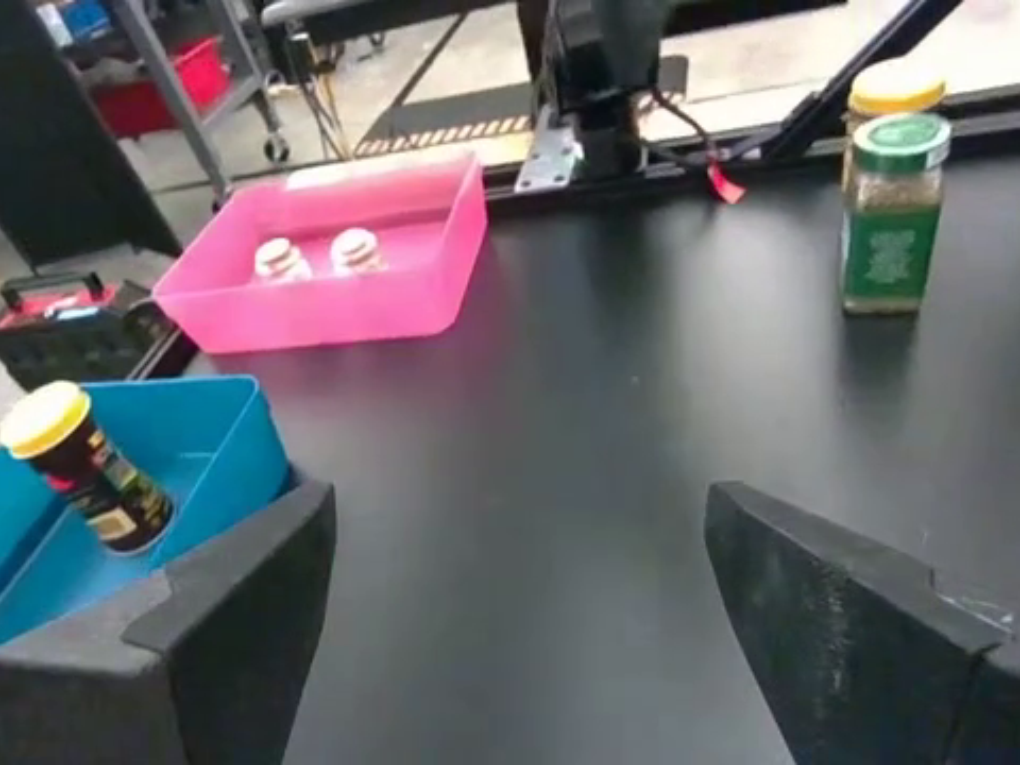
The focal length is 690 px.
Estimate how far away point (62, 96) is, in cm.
236.9
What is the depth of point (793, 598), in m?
0.083
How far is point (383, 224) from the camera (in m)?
0.668
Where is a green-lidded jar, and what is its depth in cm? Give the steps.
Location: (902, 141)
Endpoints: (883, 310), (904, 116)
Size in the image = √((904 − 883)² + (310 − 116)²) = 195 px
Actual size ≈ 11.0 cm
Distance = focal length × actual size / size in the image = 690 × 11.0 / 195 = 38.9 cm
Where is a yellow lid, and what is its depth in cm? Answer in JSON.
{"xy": [45, 415], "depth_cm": 38.4}
